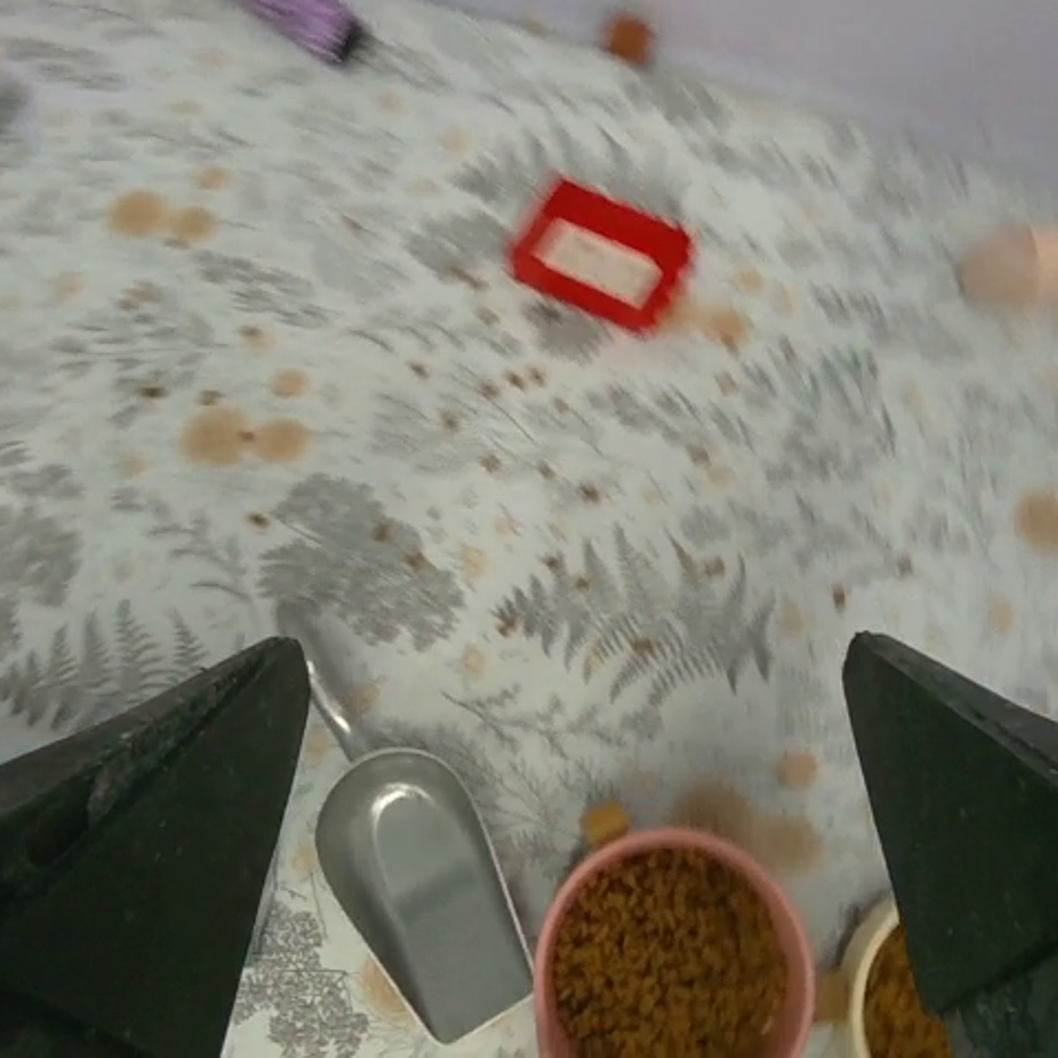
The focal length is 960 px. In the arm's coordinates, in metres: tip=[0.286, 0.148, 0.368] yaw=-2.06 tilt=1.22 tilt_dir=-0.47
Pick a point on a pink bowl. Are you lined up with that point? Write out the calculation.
Pink bowl: pixel (801, 959)
Spot straight below the gripper: (617, 807)
Offset right in the image: about 0.082 m
Offset up in the image: about -0.067 m
Image right, in the arm's axes = (cos(yaw), sin(yaw)) = (cos(-2.06), sin(-2.06)) = (-0.470, -0.883)
Image up, in the arm's axes = (-sin(yaw), cos(yaw)) = (0.883, -0.470)
Move = offset right * image right + offset up * image up = 0.082 * (-0.470, -0.883) + (-0.067) * (0.883, -0.470) = (-0.098, -0.041) m
Goal = tip + move = (0.286, 0.148) + (-0.098, -0.041) = (0.188, 0.107) m
Length of the move = sqrt((-0.098)^2 + (-0.041)^2) = 0.106 m
Lined up (within 0.02 m)? 0.106 >= 0.02, so no
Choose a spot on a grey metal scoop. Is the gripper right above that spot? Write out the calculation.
Grey metal scoop: pixel (404, 847)
Spot straight below the gripper: (617, 807)
Offset right in the image: about -0.112 m
Offset up in the image: about -0.017 m
Image right, in the arm's axes = (cos(yaw), sin(yaw)) = (cos(-2.06), sin(-2.06)) = (-0.470, -0.883)
Image up, in the arm's axes = (-sin(yaw), cos(yaw)) = (0.883, -0.470)
Move = offset right * image right + offset up * image up = -0.112 * (-0.470, -0.883) + (-0.017) * (0.883, -0.470) = (0.038, 0.107) m
Goal = tip + move = (0.286, 0.148) + (0.038, 0.107) = (0.324, 0.255) m
Length of the move = sqrt(0.038^2 + 0.107^2) = 0.114 m
Lined up (within 0.02 m)? 0.114 >= 0.02, so no
